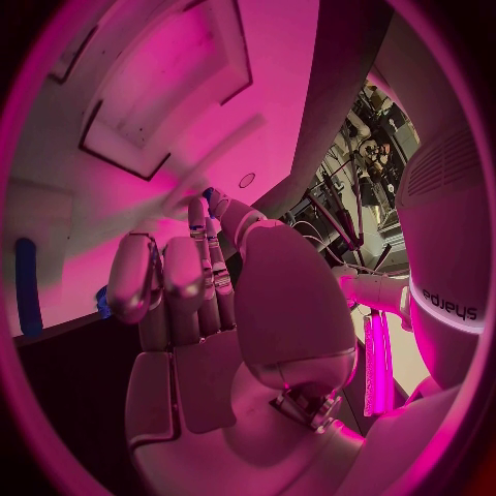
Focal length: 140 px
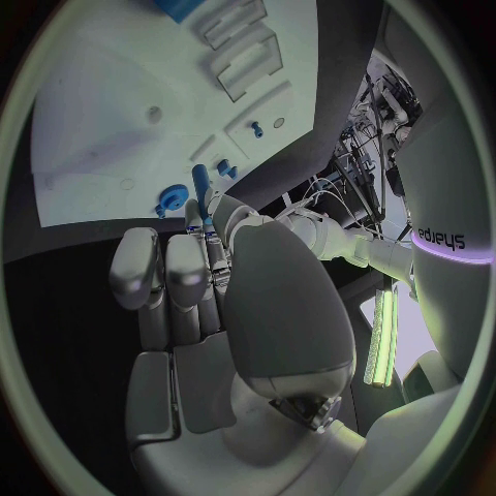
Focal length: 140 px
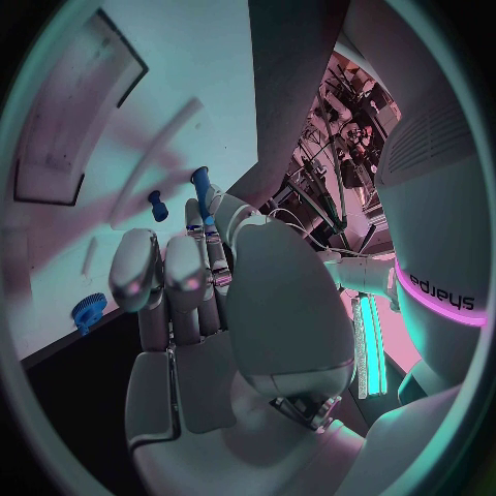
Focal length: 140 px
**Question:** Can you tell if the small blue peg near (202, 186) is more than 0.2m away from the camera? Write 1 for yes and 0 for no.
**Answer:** 0

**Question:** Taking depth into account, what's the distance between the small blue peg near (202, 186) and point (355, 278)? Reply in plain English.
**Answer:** They're about 0.474m apart.

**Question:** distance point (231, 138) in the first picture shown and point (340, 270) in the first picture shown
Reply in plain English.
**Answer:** It comes to 0.519m.

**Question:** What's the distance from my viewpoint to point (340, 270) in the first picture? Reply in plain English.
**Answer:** Maybe 0.437m.

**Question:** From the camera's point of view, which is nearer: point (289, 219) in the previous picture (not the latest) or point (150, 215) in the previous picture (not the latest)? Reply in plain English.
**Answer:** The nearer one is point (150, 215) in the previous picture (not the latest).

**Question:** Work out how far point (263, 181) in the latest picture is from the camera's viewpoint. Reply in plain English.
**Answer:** Roughly 0.365m.

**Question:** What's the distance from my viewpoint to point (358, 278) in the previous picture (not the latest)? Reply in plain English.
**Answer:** The camera is 2.274m from point (358, 278) in the previous picture (not the latest).

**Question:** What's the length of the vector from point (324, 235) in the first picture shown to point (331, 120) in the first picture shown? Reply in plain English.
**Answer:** The distance is about 1.386m.

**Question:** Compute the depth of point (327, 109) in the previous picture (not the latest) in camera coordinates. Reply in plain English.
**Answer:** Close to 0.209m.

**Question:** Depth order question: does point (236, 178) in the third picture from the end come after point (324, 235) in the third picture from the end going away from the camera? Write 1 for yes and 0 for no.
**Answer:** 0

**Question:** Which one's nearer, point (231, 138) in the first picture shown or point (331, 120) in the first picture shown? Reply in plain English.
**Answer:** Pretty sure it's point (231, 138) in the first picture shown.

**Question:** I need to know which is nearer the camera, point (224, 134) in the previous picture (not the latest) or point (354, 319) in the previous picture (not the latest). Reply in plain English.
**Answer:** point (224, 134) in the previous picture (not the latest)

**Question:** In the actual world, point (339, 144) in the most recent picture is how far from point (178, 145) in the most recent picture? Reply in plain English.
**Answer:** Approximately 2.941m.

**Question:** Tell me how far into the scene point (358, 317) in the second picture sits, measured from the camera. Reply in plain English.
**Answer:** That's 1.682m.

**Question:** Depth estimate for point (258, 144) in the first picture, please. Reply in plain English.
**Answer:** It's about 0.117m away.

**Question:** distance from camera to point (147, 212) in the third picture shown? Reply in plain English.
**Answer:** Roughly 0.117m from the viewpoint.

